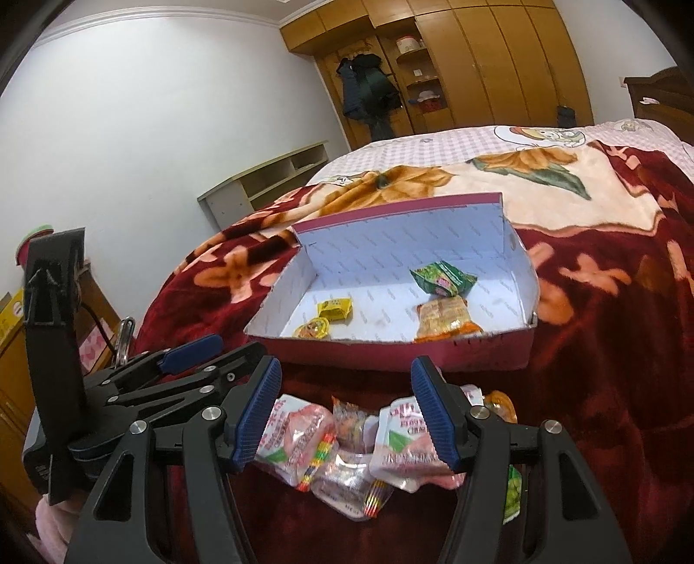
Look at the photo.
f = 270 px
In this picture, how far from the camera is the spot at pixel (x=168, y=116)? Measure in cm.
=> about 115.0 centimeters
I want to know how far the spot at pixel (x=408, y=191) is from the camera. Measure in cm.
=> about 58.0 centimeters
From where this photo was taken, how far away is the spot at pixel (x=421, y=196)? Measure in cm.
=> about 53.6 centimeters
